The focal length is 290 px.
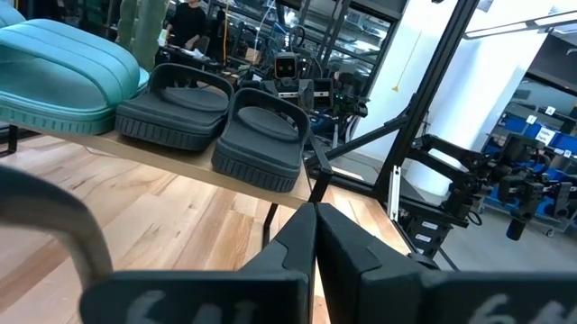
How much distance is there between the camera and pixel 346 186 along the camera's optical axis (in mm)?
835

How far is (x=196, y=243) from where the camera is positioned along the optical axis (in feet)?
1.29

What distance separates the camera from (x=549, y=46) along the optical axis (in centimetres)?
436.5

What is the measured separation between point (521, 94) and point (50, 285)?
5.98 m

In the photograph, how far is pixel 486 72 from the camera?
447.6cm

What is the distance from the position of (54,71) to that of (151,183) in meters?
0.29

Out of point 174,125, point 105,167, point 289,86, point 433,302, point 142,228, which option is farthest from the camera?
point 289,86

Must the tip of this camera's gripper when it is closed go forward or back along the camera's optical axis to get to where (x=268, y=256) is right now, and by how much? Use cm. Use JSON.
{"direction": "back", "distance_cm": 4.5}

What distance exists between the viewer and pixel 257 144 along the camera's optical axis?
263 mm

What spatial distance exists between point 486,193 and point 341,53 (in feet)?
15.59

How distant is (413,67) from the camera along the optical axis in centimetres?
495.7

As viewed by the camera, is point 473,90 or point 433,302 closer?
point 433,302

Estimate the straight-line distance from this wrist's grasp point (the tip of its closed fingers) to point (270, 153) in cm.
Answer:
14.6

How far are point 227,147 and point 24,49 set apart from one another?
0.16 m

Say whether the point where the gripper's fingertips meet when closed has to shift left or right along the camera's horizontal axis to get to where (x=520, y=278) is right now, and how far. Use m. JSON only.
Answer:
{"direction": "right", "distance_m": 0.017}

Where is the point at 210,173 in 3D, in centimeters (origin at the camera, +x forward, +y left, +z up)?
(24.3, 6.7, -0.7)

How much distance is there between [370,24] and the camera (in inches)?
193.87

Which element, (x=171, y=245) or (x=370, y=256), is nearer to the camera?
(x=370, y=256)

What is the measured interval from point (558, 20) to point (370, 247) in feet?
18.24

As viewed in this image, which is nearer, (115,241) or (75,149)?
(115,241)

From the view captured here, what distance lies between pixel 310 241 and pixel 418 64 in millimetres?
5593

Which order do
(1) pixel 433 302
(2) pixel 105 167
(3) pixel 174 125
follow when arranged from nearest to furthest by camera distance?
(1) pixel 433 302 → (3) pixel 174 125 → (2) pixel 105 167

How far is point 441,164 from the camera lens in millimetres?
849

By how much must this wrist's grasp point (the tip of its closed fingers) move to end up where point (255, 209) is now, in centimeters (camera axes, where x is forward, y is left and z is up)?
(42.9, 7.5, -6.3)

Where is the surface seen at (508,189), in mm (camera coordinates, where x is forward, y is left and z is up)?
(730, -549, -63)

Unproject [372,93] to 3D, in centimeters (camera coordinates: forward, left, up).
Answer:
(520.2, -146.4, 127.9)

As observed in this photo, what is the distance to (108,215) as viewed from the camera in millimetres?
382
